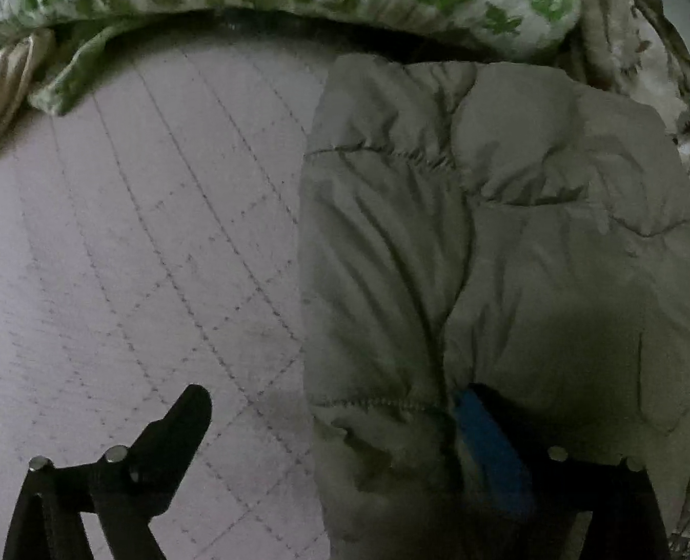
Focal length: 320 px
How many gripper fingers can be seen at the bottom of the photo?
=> Two fingers
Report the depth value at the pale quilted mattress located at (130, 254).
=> 12.7 cm
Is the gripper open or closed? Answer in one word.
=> Open
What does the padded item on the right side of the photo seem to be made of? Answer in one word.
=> Fabric
